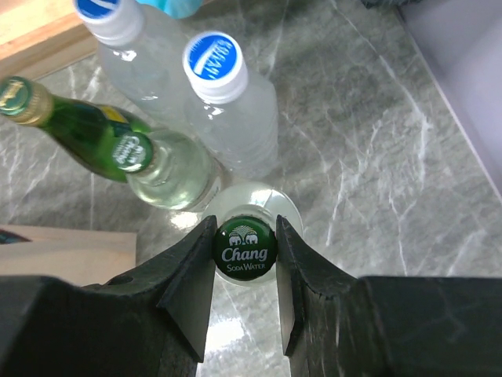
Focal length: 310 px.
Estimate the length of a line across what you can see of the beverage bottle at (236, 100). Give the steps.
Real size ≈ 5.6 cm
Edge pixels: (197, 134), (263, 78)
Size in the image = √((263 - 197)² + (134 - 78)²) = 87 px
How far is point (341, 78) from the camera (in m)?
0.361
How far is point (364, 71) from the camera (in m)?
0.360
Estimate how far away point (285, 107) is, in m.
0.362
